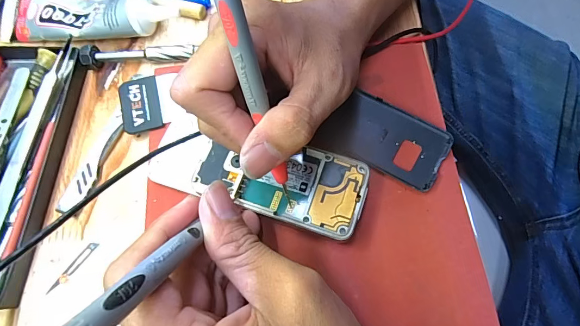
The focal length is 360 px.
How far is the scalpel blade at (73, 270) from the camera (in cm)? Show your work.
Edges: (95, 242), (48, 294)
Real size parallel to the image plane ≈ 4.1 cm
Size in pixels = √((95 − 48)² + (294 − 242)²) = 70 px
Distance = focal length × real size / size in pixels = 360 × 4.1 / 70 = 21.1 cm
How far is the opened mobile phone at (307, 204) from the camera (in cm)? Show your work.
Edges: (207, 154), (363, 207)
Real size parallel to the image plane ≈ 9.6 cm
Size in pixels = √((363 − 207)² + (207 − 154)²) = 165 px
Distance = focal length × real size / size in pixels = 360 × 9.6 / 165 = 20.9 cm
